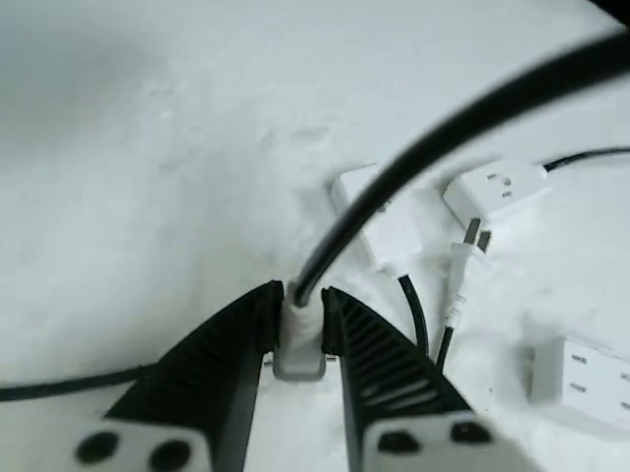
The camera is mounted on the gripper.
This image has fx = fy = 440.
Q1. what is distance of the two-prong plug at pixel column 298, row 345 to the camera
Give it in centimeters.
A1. 12.7

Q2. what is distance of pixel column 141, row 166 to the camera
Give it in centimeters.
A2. 22.9

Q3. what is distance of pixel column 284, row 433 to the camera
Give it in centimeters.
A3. 17.9

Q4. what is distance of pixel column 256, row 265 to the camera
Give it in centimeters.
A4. 21.3

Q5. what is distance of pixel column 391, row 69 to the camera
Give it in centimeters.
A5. 29.1

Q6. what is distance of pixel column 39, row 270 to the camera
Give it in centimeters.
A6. 19.6

